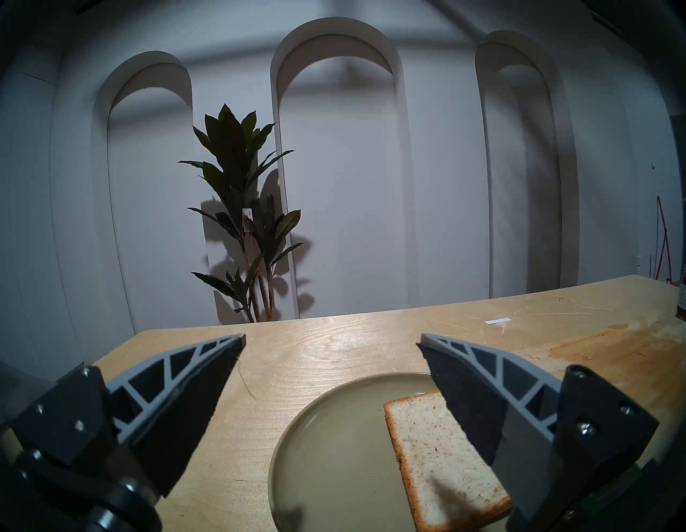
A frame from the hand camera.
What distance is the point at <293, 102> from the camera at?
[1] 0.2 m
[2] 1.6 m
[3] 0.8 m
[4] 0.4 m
2
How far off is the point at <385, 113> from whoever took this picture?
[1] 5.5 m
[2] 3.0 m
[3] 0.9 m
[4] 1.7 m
4
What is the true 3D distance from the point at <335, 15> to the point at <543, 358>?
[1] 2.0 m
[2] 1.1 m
1
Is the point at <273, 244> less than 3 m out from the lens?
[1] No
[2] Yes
2
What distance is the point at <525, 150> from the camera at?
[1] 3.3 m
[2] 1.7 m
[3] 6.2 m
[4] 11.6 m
2
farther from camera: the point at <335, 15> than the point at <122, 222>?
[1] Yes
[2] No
2
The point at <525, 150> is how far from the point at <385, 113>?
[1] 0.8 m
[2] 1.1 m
2
